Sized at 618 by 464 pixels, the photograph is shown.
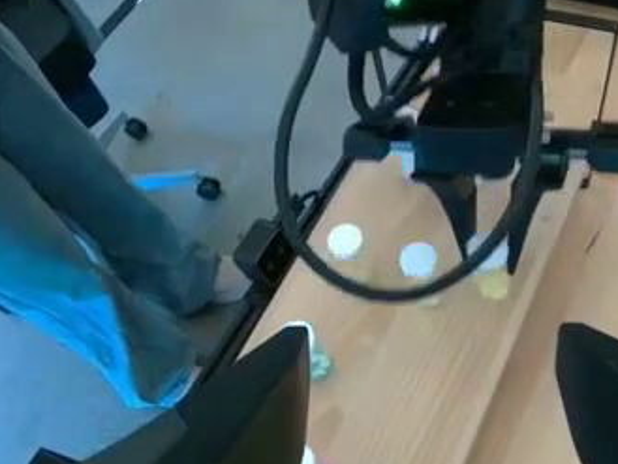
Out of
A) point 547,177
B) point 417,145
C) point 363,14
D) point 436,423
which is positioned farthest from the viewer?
point 436,423

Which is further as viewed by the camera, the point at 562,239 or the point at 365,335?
the point at 562,239

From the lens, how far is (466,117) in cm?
30.3

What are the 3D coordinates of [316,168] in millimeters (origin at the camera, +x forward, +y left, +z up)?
(1804, -28, 187)

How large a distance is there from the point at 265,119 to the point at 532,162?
1.720m

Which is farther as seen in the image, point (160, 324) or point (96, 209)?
point (160, 324)

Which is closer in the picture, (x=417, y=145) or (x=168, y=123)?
(x=417, y=145)

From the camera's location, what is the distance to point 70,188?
3.642 feet

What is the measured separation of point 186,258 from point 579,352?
1383mm

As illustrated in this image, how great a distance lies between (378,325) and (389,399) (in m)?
0.060

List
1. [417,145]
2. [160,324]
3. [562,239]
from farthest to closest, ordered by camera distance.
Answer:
[160,324], [562,239], [417,145]

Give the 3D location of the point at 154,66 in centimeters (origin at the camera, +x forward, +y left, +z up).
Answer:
(227.6, 54.5, 59.3)

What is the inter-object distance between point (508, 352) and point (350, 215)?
0.184 meters

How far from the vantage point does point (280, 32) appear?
2.177 metres

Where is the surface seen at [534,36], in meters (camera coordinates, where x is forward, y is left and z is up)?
(0.320, -0.123, 0.107)

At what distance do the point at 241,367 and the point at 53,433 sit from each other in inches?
66.07

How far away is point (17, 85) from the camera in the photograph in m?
0.954

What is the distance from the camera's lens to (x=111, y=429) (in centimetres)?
152.2

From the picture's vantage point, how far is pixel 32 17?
4.362 ft

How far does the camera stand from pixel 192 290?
1484 millimetres

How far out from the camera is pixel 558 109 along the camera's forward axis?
1.921 ft

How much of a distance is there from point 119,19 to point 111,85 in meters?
0.358

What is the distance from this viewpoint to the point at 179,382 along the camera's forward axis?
4.613ft
